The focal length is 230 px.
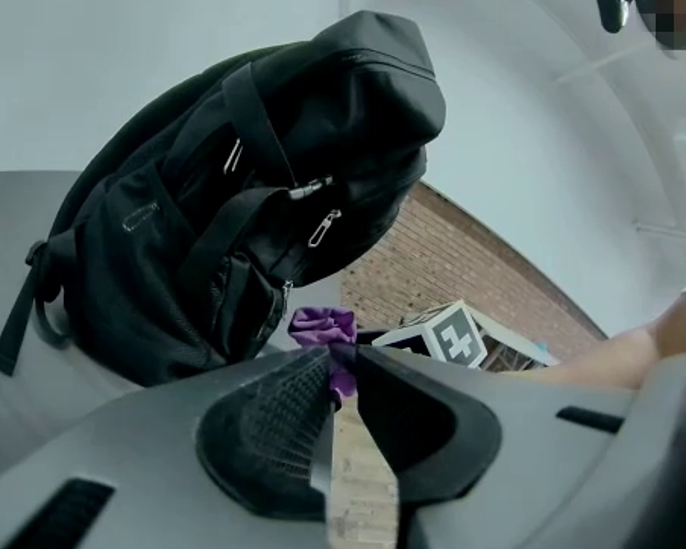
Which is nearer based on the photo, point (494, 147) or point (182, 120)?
point (182, 120)

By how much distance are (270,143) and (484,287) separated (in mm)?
2284

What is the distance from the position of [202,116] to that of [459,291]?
2.192 meters

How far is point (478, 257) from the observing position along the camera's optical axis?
73.29 inches

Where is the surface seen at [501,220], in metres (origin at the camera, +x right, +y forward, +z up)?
(1.350, 1.694, 0.420)

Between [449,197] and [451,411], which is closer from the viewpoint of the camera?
[451,411]

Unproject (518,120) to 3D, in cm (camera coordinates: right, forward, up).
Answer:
(149.4, 138.5, 123.3)

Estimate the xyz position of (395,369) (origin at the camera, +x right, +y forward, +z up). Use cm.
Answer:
(1.9, 8.2, -3.5)

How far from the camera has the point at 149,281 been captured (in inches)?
6.44

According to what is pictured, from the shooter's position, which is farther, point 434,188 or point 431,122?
point 434,188

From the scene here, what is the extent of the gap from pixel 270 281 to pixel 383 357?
16.3 cm

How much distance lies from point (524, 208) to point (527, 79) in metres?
1.176

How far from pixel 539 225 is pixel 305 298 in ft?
7.368

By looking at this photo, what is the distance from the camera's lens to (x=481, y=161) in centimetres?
152.5

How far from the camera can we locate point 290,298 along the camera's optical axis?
1.784ft

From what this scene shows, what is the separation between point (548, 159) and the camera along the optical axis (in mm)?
1493

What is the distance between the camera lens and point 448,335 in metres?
0.202

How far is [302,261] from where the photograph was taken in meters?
0.251

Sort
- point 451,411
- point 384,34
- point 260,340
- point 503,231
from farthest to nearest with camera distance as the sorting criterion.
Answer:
1. point 503,231
2. point 260,340
3. point 384,34
4. point 451,411

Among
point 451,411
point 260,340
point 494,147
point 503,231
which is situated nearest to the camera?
point 451,411

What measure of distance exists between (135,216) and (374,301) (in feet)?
6.375

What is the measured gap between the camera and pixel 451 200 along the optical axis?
166.3 cm

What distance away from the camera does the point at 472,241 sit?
1.817 metres
